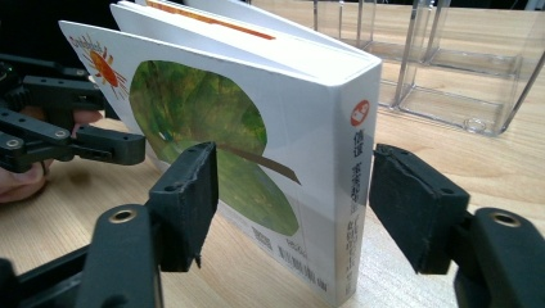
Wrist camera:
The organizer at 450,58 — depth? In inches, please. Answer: 12.1 in
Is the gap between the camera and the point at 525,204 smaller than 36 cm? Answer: yes
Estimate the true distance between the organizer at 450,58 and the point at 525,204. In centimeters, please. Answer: 20.0 cm
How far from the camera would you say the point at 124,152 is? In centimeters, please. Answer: 18.5 cm
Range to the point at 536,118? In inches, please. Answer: 8.7 in
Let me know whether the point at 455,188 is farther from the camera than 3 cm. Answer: yes
